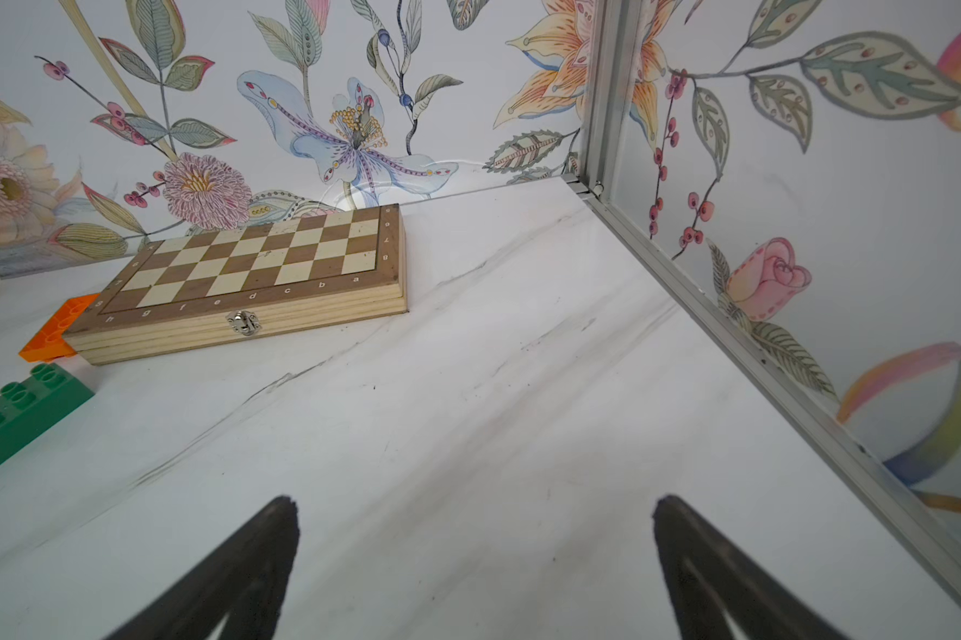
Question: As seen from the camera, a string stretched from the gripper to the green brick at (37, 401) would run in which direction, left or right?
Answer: Left

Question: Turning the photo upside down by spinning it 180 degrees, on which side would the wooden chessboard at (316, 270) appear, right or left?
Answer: Right

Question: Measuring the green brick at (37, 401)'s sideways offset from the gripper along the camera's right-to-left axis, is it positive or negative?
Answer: Positive

